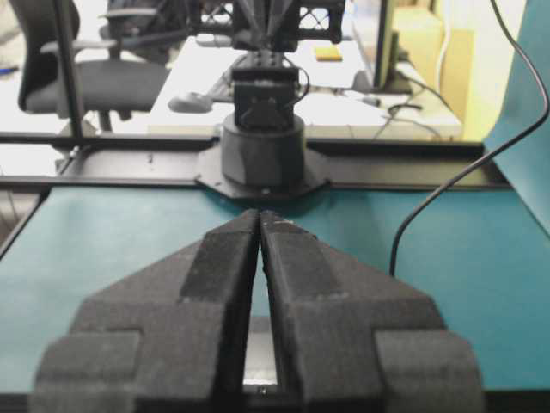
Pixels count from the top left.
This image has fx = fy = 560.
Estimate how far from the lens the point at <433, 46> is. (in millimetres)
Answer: Somewhere near 2060 mm.
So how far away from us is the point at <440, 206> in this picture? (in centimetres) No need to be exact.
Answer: Somewhere near 74 cm.
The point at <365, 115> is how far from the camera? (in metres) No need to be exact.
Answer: Maybe 1.13 m.
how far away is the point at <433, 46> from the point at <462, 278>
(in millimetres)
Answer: Approximately 1658 mm.
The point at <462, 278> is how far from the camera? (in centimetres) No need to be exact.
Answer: The camera is 60 cm from the point at <462, 278>.
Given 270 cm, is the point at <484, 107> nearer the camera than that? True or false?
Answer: True
